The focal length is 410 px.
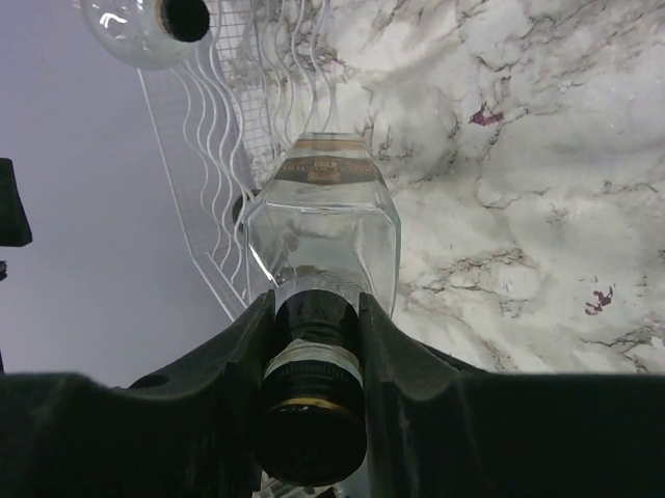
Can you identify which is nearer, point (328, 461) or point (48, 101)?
point (328, 461)

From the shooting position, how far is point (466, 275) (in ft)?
1.086

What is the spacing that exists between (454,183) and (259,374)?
243 millimetres

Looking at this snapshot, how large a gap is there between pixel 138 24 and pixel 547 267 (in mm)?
351

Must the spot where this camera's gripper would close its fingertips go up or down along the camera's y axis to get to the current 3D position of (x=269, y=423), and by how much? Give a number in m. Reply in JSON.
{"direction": "down", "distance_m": 0.022}

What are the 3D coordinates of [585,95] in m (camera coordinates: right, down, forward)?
(0.129, -0.081, 0.208)

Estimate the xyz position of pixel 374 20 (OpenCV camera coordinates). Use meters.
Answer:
(0.031, -0.186, 0.324)

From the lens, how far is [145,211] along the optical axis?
685mm

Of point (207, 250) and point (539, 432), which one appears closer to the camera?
point (539, 432)

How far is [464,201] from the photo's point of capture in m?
0.306

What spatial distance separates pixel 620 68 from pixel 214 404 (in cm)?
22.8

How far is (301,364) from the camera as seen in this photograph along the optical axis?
0.107 meters

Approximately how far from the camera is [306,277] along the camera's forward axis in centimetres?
16.1

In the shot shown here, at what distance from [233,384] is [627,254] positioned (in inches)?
8.80

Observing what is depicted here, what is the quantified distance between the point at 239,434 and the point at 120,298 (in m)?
0.685

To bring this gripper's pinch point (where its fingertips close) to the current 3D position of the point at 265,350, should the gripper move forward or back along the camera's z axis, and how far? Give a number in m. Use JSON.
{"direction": "back", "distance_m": 0.030}

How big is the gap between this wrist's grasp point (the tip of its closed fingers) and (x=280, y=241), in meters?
0.043

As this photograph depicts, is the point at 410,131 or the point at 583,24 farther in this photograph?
the point at 410,131

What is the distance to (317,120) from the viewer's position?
458 mm

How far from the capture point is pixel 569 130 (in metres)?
0.221

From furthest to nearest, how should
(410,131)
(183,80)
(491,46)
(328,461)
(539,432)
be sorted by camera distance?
(183,80)
(410,131)
(491,46)
(328,461)
(539,432)

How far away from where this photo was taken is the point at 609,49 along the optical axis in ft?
0.629

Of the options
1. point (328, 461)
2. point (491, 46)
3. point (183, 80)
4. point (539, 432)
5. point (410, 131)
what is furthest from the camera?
point (183, 80)

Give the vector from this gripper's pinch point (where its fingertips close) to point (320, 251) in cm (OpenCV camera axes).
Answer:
(-0.1, -2.0, 2.7)

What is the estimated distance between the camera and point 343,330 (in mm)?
127

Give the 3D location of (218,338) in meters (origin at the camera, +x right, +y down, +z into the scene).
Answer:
(-0.029, 0.022, 0.102)

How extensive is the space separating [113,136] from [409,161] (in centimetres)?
53.3
